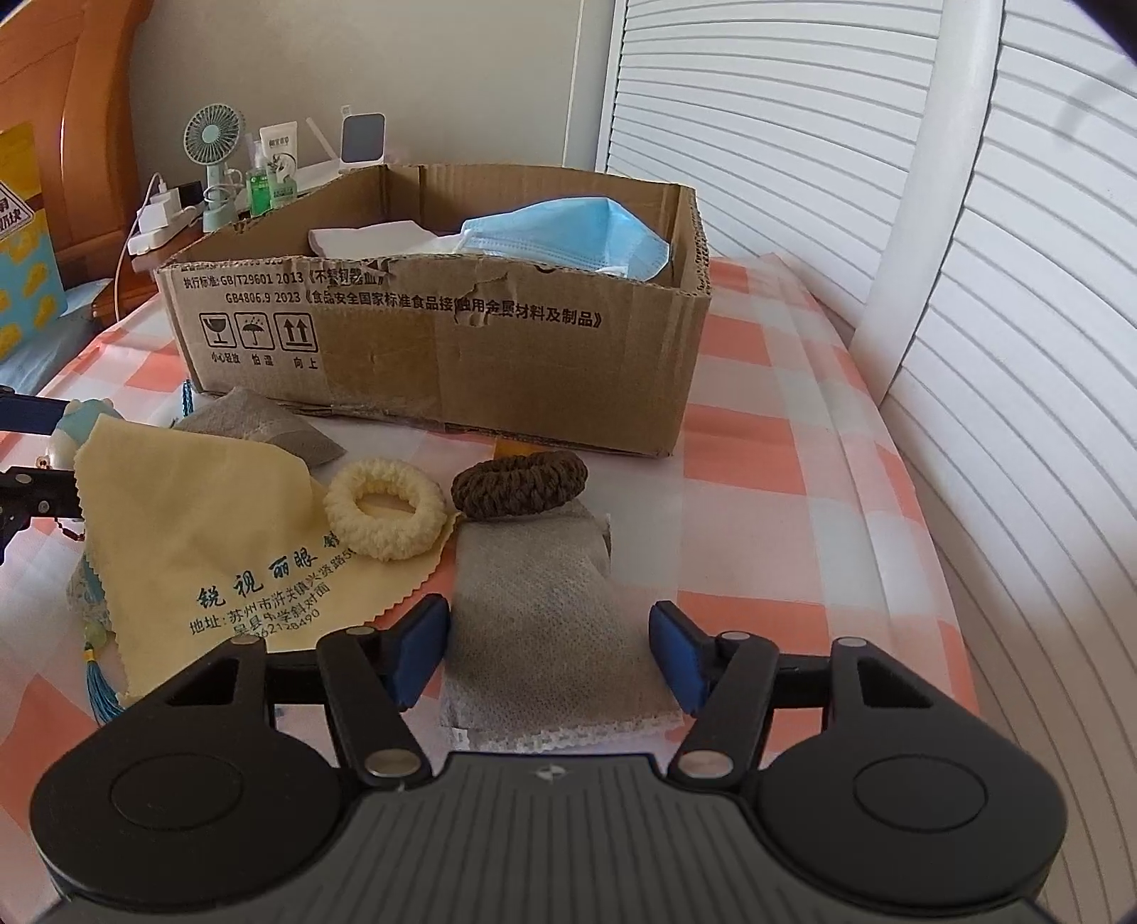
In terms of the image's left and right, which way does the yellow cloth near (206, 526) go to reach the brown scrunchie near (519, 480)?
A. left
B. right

B

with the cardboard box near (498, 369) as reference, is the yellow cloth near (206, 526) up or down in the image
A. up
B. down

B

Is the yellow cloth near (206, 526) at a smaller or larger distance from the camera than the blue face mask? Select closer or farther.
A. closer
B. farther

A

